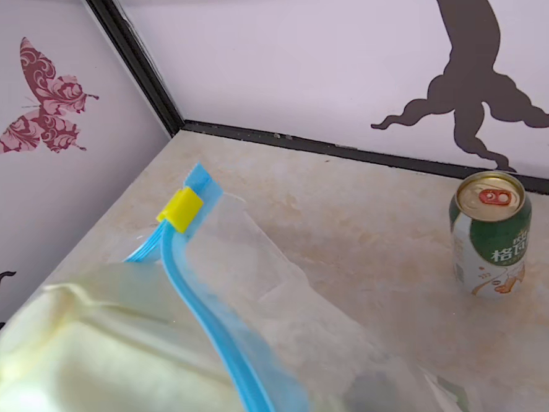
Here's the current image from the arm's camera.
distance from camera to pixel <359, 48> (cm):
54.1
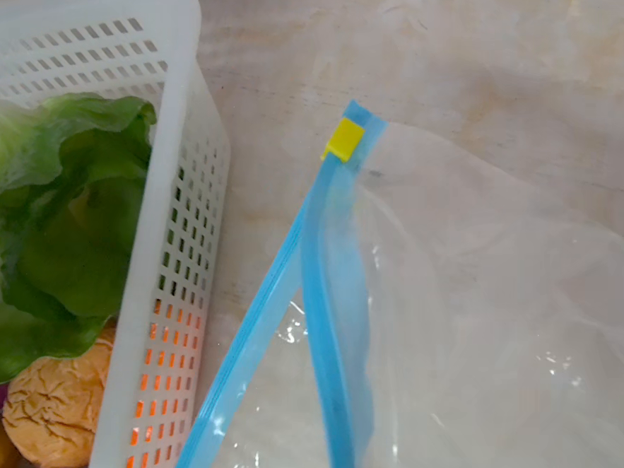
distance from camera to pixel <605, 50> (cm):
25.5
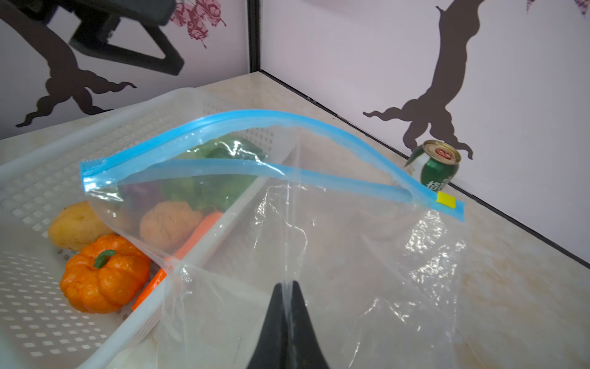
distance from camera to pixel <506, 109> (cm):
37.1
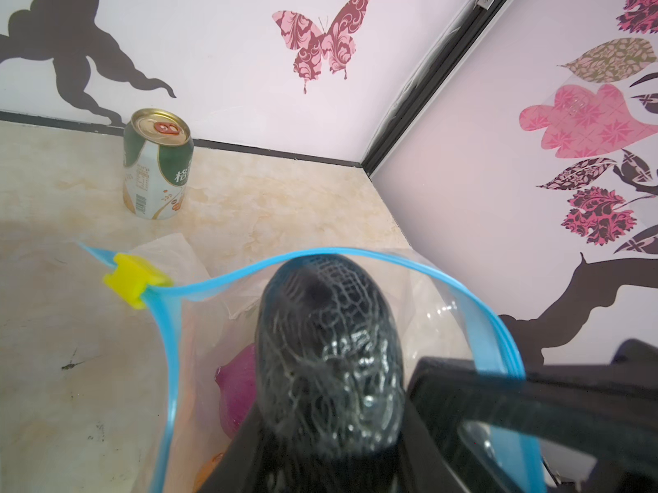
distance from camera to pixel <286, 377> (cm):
6.4
